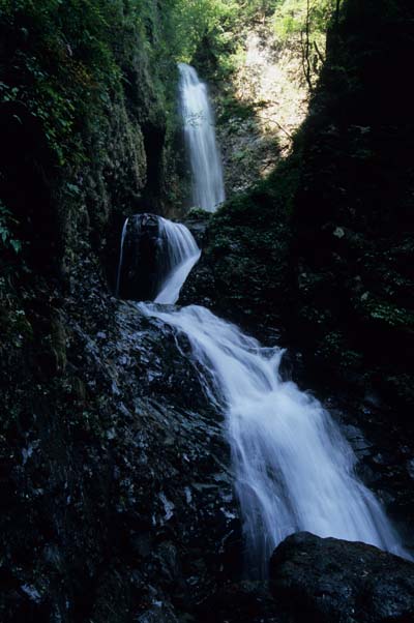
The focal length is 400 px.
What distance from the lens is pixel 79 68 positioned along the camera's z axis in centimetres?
453

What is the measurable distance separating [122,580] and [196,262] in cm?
959

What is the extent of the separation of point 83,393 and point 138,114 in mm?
10287

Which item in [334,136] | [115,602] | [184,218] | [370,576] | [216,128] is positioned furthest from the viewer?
[216,128]

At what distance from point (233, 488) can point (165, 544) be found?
1.30m

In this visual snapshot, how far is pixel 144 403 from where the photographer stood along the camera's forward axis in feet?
17.8

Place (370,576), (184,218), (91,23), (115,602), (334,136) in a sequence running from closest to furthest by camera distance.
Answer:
(115,602)
(370,576)
(91,23)
(334,136)
(184,218)

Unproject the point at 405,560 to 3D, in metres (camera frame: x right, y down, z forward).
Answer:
(2.20, 2.77, 4.44)

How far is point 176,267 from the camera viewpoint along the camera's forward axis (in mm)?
12664

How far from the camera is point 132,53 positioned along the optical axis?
1106 cm

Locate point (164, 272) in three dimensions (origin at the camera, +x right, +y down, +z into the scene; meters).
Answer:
(-1.34, -1.21, 12.42)

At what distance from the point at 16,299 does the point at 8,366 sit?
646 millimetres

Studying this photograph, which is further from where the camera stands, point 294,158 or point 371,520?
point 294,158

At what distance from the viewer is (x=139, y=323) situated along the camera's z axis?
6848 mm

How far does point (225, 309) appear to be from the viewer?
10.3 meters

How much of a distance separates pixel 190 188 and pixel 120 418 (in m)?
16.8

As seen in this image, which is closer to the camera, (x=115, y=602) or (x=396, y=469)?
(x=115, y=602)

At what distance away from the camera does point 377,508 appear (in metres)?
6.11

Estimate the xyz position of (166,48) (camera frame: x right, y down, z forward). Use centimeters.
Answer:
(-163, -1048, 1589)

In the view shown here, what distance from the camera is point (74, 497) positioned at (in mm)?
3260

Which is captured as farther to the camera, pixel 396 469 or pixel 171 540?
pixel 396 469

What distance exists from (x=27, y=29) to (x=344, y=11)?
12.8 metres

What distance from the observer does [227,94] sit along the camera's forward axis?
22156 millimetres
